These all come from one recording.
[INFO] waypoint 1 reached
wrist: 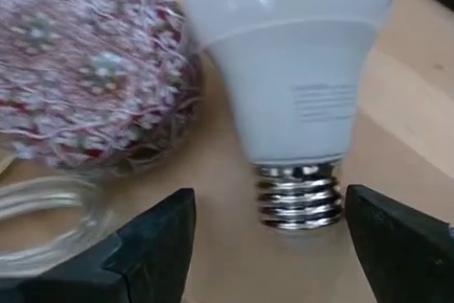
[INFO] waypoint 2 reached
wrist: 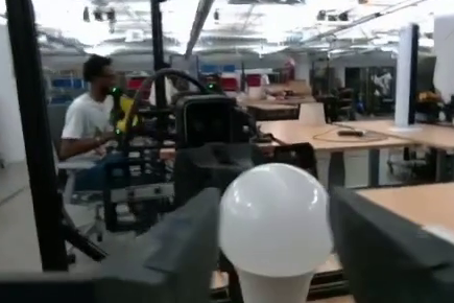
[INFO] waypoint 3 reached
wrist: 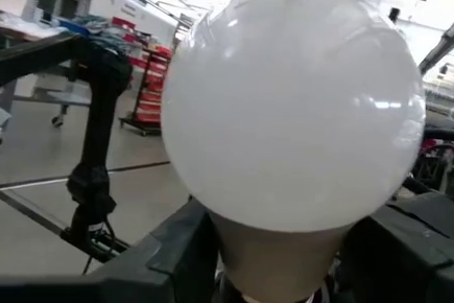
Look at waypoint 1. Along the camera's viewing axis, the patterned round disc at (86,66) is 3 inches out.
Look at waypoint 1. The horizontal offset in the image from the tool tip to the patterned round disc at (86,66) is 2 inches left.
